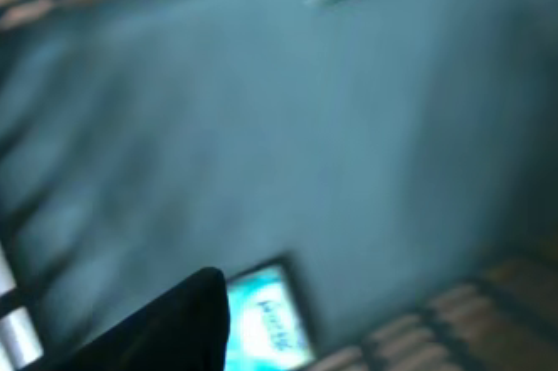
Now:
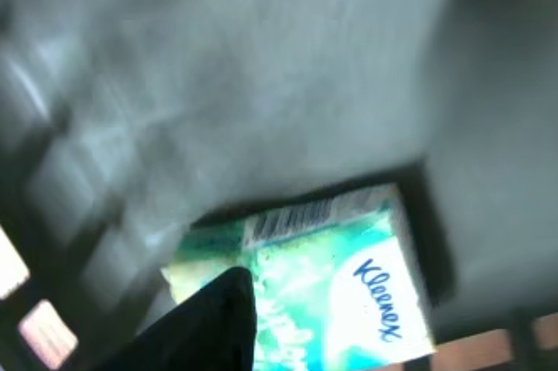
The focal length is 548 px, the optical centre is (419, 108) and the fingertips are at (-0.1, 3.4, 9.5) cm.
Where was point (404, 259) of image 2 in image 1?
[289, 306]
